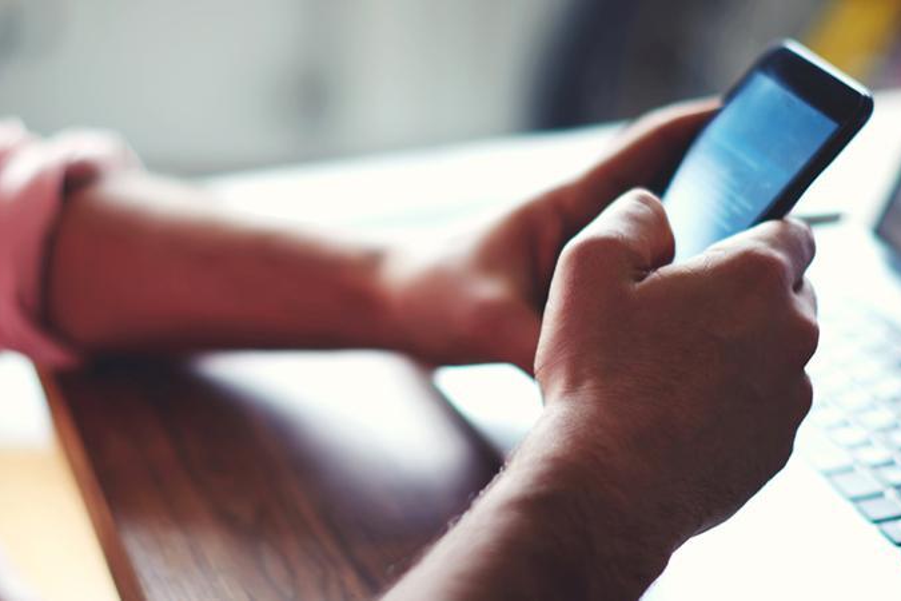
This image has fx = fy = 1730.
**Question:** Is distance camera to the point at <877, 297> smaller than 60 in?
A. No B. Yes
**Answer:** B. Yes

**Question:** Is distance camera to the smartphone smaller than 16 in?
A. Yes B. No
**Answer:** B. No

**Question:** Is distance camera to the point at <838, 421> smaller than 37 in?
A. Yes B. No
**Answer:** A. Yes

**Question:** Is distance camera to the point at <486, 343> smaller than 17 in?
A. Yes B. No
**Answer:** B. No

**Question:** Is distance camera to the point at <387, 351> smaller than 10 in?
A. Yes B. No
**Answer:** B. No

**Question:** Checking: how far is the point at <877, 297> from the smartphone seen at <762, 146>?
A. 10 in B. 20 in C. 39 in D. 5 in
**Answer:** D. 5 in

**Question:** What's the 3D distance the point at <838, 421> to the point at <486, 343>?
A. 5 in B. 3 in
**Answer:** A. 5 in

